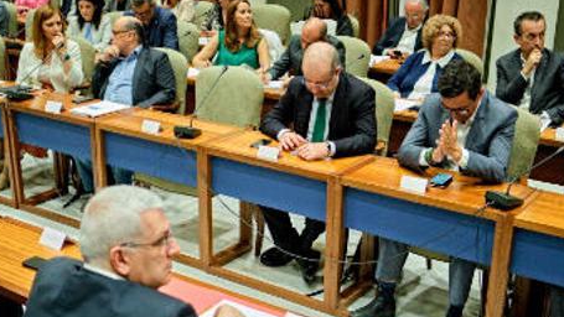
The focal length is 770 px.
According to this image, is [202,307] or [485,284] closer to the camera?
[202,307]

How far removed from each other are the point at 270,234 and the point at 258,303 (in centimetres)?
179

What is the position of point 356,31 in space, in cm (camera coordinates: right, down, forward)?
(57, -97, 593)

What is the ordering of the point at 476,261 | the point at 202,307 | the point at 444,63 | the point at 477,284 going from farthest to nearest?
1. the point at 444,63
2. the point at 477,284
3. the point at 476,261
4. the point at 202,307

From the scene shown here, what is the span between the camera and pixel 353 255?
372 cm

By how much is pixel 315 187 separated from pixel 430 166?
18.8 inches

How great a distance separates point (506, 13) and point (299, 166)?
13.0 feet

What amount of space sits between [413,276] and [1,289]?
6.82 ft

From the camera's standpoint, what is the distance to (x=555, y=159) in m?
3.96

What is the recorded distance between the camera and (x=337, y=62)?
3436 mm

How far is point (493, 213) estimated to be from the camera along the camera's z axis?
2708 millimetres

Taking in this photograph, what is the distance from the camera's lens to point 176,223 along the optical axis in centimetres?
431

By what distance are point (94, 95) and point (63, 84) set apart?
0.74 ft

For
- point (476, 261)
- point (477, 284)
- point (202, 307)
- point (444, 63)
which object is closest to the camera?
point (202, 307)

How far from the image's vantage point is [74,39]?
4.99 meters

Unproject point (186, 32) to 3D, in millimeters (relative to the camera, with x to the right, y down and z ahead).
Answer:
(-728, -955, 5891)

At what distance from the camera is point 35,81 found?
4715 mm

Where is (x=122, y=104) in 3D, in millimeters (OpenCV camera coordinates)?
(-892, -299, 4287)

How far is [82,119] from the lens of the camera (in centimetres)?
386

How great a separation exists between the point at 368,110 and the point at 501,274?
1.05 metres

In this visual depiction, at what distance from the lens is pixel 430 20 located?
457 cm

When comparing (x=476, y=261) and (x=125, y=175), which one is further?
(x=125, y=175)

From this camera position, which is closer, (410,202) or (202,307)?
(202,307)
